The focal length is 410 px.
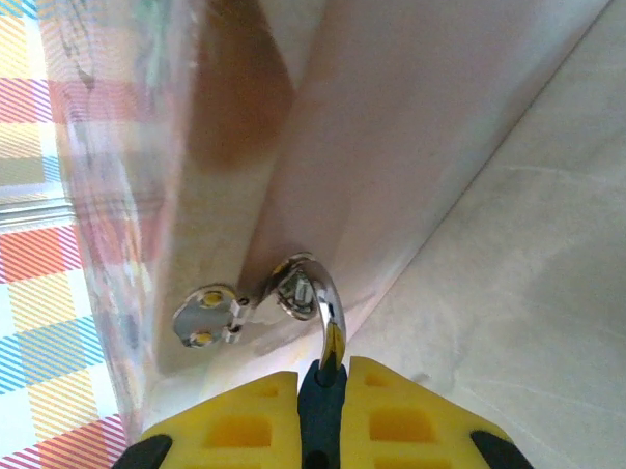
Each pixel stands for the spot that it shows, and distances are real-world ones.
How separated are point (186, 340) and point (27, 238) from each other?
78.2 cm

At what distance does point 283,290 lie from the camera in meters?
0.09

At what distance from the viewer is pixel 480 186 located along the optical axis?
4.46 inches

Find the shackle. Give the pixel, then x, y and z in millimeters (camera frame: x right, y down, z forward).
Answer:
[332, 315], at (4, 18, 89)

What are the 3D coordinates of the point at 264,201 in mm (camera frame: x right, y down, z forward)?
(-8, -6, 68)

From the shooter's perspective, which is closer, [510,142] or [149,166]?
[149,166]

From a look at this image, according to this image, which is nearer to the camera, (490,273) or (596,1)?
(596,1)

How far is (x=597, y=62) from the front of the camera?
86 millimetres

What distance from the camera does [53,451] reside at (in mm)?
624

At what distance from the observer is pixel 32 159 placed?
0.60m

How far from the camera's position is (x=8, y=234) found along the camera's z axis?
70.0cm

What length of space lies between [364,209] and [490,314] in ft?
0.18

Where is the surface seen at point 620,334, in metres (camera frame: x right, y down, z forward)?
(0.070, 0.023, 0.092)

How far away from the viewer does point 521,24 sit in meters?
0.07

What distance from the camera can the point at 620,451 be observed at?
96mm

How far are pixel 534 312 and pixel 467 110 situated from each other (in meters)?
0.06

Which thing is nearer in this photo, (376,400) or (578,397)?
(376,400)

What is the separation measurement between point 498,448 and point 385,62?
59 mm
